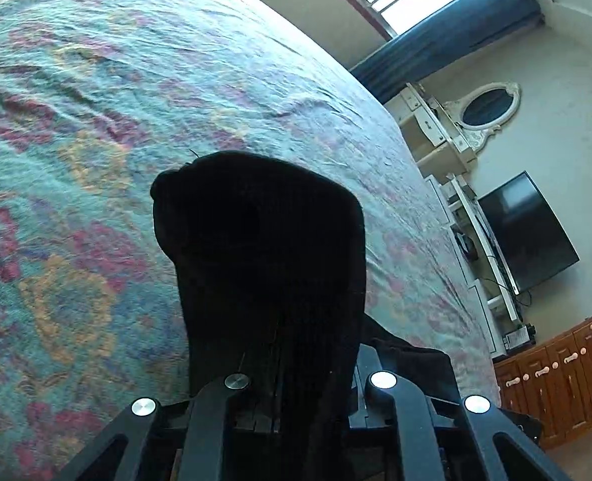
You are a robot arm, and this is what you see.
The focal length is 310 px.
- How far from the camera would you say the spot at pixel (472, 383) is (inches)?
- Approximately 26.0 in
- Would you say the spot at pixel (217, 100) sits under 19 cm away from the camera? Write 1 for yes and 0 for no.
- 0
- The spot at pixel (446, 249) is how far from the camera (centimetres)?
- Approximately 107.6 cm
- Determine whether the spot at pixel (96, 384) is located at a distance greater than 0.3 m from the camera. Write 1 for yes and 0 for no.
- 0
